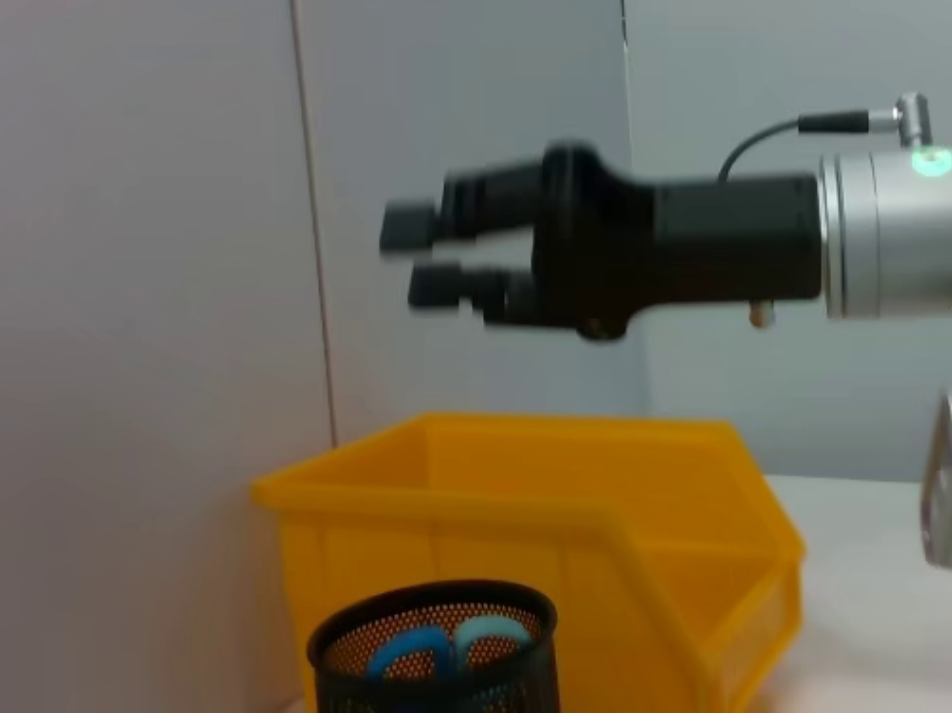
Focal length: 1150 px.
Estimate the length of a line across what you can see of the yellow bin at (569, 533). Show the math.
Real size ≈ 24.4 cm
Edges: (279, 563), (803, 563)
Size in the image = 803 − 279 = 524 px
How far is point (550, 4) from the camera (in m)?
0.831
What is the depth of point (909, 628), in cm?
60.6
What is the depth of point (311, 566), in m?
0.527
